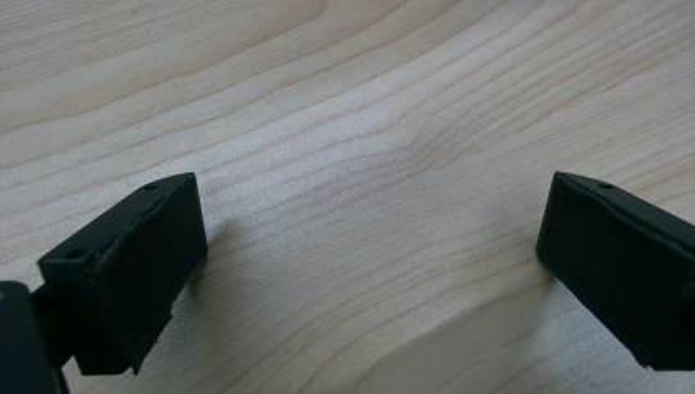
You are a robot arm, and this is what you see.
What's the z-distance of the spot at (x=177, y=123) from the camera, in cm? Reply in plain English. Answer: The distance from the camera to the spot at (x=177, y=123) is 11.2 centimeters.
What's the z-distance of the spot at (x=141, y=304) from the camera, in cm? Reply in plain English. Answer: The distance from the camera to the spot at (x=141, y=304) is 6.2 centimeters.
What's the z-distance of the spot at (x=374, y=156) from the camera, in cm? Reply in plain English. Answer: The distance from the camera to the spot at (x=374, y=156) is 10.9 centimeters.
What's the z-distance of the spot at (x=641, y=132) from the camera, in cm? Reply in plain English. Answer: The distance from the camera to the spot at (x=641, y=132) is 11.4 centimeters.
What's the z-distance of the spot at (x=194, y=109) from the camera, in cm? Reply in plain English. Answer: The distance from the camera to the spot at (x=194, y=109) is 11.4 centimeters.
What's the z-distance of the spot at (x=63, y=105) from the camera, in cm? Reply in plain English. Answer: The distance from the camera to the spot at (x=63, y=105) is 11.3 centimeters.
